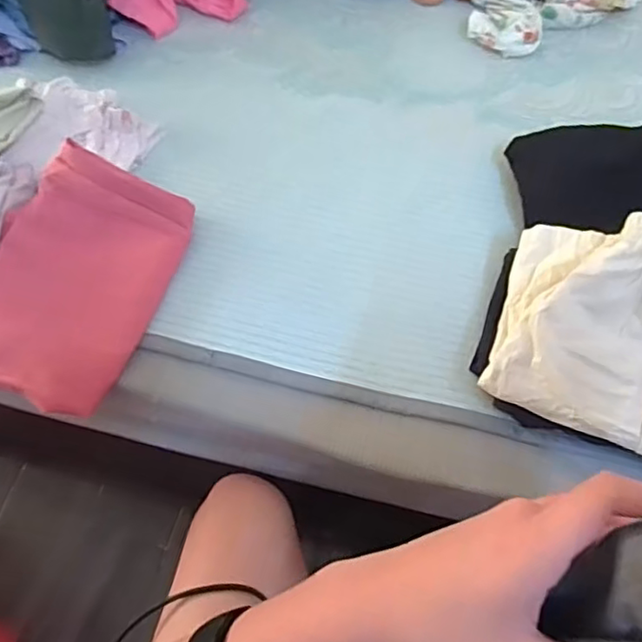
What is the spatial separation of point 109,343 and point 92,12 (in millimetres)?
438

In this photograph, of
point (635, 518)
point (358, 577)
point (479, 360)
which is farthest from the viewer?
point (479, 360)

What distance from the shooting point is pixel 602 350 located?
1.679ft

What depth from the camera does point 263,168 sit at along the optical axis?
72.7 centimetres

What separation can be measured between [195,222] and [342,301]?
0.18 m

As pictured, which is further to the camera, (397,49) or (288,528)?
(397,49)

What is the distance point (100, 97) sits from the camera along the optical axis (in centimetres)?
72.4

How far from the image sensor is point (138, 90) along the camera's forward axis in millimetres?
758

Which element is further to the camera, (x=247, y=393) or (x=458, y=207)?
(x=458, y=207)

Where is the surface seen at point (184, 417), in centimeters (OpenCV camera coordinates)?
(-13.6, 9.7, 62.5)

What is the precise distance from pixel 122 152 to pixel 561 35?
607 millimetres

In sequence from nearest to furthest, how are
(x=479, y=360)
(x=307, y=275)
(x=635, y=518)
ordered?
1. (x=635, y=518)
2. (x=479, y=360)
3. (x=307, y=275)

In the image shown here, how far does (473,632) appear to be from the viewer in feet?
0.80

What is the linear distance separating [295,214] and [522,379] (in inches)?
12.65

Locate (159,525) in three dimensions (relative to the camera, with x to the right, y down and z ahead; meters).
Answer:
(-0.253, 0.322, 0.985)

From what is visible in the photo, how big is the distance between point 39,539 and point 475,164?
927mm

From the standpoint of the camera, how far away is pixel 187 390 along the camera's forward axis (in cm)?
61.0

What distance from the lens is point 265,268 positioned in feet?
2.17

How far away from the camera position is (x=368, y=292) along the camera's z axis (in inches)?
25.61

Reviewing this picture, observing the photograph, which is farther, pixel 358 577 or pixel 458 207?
pixel 458 207

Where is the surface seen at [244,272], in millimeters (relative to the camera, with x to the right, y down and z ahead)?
(-80, -52, 656)

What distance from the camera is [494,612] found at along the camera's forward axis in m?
0.24

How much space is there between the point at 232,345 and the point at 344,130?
0.32 meters
